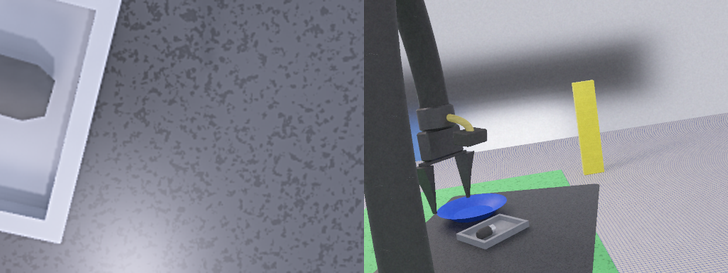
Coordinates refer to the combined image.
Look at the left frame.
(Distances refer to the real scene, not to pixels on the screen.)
point (216, 148) ↔ point (260, 30) distance: 5 cm
true distance point (86, 263) to point (179, 26): 10 cm
depth to point (86, 263): 22 cm
3D dist point (83, 75) to point (45, 3): 3 cm
distance camera to point (83, 75): 19 cm
point (260, 30) z distance from camera: 21 cm
